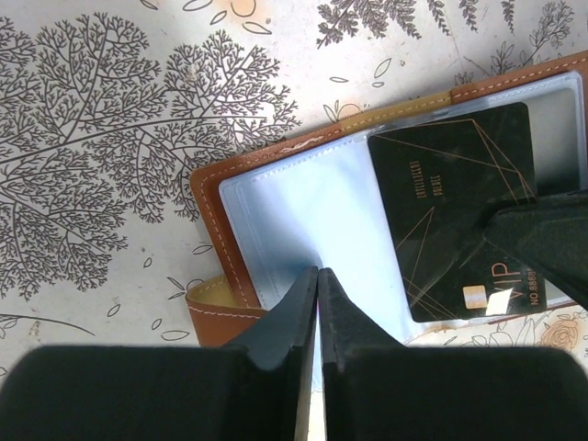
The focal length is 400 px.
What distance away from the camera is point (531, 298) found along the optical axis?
0.489 feet

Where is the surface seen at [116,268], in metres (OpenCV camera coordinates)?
(-0.062, 0.017, 0.143)

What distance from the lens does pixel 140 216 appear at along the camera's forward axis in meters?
0.14

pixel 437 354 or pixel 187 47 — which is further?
pixel 187 47

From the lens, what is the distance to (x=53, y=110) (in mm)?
128

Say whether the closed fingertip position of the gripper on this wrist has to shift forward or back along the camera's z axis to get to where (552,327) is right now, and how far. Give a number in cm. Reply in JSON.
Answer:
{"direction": "forward", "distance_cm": 5.2}

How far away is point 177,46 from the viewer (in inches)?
5.14

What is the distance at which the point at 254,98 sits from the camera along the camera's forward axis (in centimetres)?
13.9

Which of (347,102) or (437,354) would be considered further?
(347,102)

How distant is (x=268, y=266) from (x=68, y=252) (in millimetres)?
68

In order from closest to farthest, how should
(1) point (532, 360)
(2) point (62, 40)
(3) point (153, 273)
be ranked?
1. (1) point (532, 360)
2. (2) point (62, 40)
3. (3) point (153, 273)

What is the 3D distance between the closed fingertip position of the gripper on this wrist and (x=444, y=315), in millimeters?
59

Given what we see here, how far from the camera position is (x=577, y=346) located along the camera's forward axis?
20.9 cm

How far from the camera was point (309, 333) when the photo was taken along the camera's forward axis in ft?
0.29

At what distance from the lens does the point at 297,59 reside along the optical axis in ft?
0.46

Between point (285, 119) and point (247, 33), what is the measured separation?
31 millimetres

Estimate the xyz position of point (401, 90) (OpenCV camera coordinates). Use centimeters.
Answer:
(4.2, -5.0, 15.1)

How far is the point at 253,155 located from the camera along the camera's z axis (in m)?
0.14

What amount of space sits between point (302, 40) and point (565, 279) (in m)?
0.12

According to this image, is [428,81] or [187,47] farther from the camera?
[428,81]

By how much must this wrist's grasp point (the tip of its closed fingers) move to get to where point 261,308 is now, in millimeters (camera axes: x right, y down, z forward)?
(-22, 13, 4)

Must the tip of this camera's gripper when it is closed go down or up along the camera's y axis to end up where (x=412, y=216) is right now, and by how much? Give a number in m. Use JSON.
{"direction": "up", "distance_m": 0.022}

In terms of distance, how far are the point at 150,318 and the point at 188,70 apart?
89 millimetres

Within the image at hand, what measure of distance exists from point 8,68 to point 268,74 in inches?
3.04

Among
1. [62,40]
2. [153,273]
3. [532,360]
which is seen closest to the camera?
[532,360]

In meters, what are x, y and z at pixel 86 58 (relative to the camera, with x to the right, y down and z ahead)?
(-0.063, -0.050, 0.126)

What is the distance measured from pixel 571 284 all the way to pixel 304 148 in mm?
106
